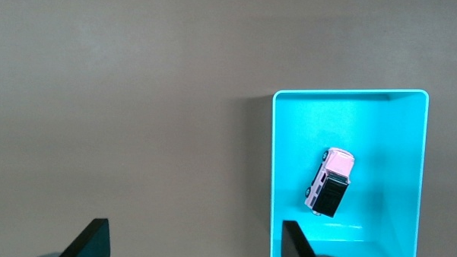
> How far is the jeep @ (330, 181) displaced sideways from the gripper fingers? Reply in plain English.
21.6 cm to the right or so.
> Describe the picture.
A small pink and black toy car lies in a bright blue bin on a plain grey surface, with dark gripper fingers at the bottom edge.
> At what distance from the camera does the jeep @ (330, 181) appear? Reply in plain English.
The camera is 52.6 cm from the jeep @ (330, 181).
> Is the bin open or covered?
The bin is open at the top.
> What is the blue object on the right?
It is a rectangular plastic bin.
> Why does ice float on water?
Ice floats because it is less dense than liquid water.
